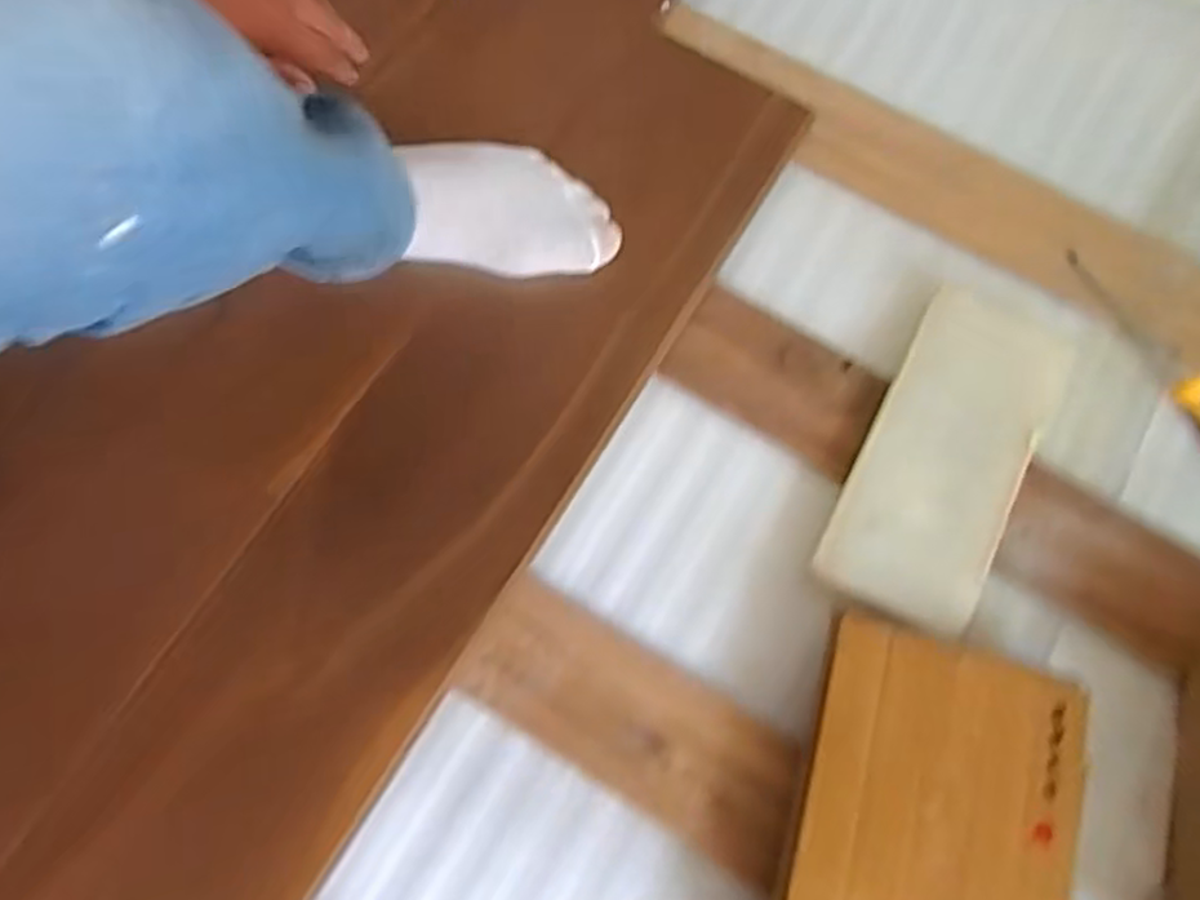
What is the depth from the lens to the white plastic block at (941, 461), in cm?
60.3
